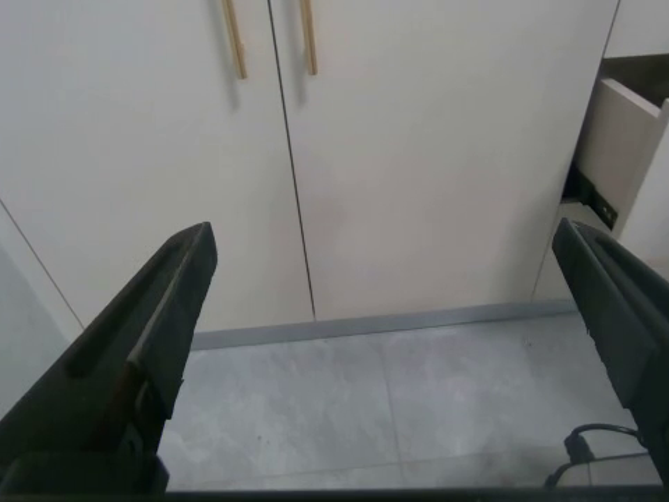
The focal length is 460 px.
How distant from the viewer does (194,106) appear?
58.1cm

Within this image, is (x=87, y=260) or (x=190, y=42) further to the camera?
(x=87, y=260)

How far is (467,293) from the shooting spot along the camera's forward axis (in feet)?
2.762

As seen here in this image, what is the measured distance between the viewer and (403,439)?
783 mm

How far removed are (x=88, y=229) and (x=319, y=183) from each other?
35.1 cm

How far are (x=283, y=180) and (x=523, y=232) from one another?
41.3 cm

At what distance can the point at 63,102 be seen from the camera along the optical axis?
1.842ft

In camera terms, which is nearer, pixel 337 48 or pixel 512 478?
pixel 337 48

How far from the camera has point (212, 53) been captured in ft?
1.775

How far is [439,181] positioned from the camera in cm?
68.0

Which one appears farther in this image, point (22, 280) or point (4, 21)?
point (22, 280)

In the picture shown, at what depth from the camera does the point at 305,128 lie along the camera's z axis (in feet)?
2.014

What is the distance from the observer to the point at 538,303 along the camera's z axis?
0.947m

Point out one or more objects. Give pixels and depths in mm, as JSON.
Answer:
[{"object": "cupboard doors", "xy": [439, 140], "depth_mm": 636}]

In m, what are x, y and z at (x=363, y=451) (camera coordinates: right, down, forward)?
(0.051, 0.349, 0.774)

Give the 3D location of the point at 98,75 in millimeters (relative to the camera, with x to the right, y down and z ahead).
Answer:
(-280, -208, 547)

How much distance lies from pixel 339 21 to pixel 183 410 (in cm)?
71.6

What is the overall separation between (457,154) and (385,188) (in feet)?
0.385
